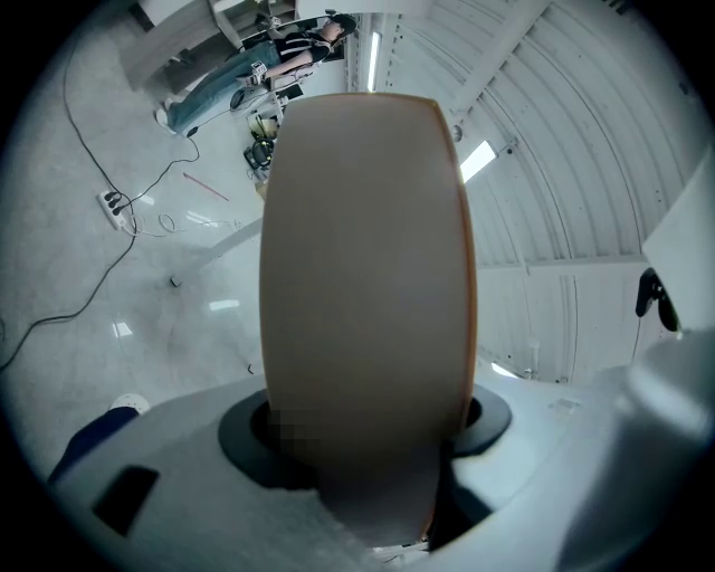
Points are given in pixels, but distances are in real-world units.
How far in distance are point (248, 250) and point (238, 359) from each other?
1.160 meters

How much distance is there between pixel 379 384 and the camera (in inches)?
2.46

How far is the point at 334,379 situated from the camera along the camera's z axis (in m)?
0.062

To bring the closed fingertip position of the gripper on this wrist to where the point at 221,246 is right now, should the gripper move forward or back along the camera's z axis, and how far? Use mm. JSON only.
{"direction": "forward", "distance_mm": 505}

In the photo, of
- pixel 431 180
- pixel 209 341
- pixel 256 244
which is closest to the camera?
pixel 431 180

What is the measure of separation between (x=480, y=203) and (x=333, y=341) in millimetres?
2918

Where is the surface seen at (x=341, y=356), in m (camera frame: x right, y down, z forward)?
(-0.007, 0.028, 0.062)

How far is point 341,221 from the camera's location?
0.061 meters

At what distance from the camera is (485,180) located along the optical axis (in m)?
1.745

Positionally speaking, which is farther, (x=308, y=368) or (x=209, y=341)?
(x=209, y=341)

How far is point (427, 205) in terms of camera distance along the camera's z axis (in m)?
0.061

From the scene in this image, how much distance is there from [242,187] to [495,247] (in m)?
3.728

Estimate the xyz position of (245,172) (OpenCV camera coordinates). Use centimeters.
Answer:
(-174.7, -170.4, 200.5)

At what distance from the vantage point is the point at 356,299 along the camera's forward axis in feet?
0.202

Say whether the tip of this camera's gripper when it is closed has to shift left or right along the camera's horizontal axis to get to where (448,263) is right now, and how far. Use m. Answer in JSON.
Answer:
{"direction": "right", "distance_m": 0.026}

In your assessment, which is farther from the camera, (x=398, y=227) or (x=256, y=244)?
(x=256, y=244)

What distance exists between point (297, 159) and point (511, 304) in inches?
130.10

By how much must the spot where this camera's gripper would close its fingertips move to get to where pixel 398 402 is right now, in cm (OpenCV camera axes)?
(0.8, -0.3, -4.7)

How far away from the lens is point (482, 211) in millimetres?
2085

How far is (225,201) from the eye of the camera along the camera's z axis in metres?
1.355

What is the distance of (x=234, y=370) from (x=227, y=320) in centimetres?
34.3

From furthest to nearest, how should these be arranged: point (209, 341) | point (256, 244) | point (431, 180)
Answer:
point (256, 244) > point (209, 341) > point (431, 180)

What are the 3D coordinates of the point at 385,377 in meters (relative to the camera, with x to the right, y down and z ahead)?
(0.010, 0.037, 0.062)

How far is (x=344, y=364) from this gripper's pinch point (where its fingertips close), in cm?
5.4

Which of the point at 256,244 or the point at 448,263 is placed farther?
the point at 256,244

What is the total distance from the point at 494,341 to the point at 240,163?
560.2cm

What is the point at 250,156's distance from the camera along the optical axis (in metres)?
2.083
